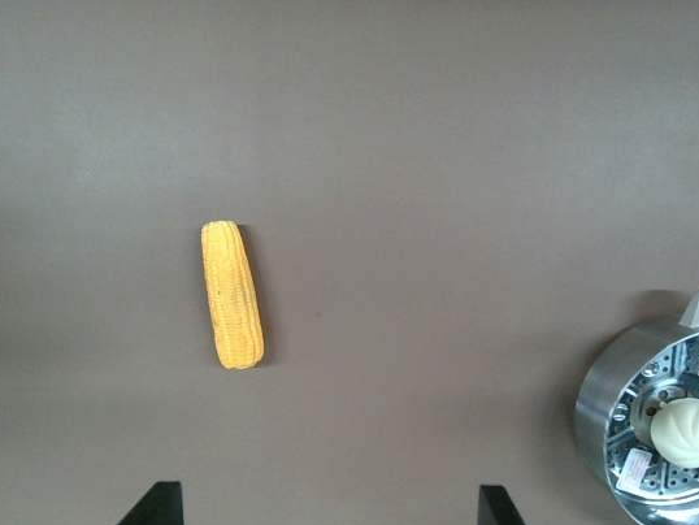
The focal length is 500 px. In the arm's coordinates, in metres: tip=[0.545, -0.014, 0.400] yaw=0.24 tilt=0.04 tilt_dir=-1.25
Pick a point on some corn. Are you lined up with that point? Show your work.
Corn: pixel (230, 291)
Going straight down, the gripper lands at: (354, 311)
Gap right in the image ≈ -0.124 m
Gap up in the image ≈ 0.029 m
Image right, in the arm's axes = (cos(yaw), sin(yaw)) = (cos(0.24), sin(0.24)) = (0.971, 0.238)
Image up, in the arm's axes = (-sin(yaw), cos(yaw)) = (-0.238, 0.971)
Move = gap right * image right + gap up * image up = -0.124 * (0.971, 0.238) + 0.029 * (-0.238, 0.971) = (-0.127, -0.001) m
Goal = tip + move = (0.545, -0.014) + (-0.127, -0.001) = (0.418, -0.015) m
Distance to move = sqrt((-0.127)^2 + (-0.001)^2) = 0.127 m
Lined up (within 0.02 m)? 0.127 >= 0.02, so no
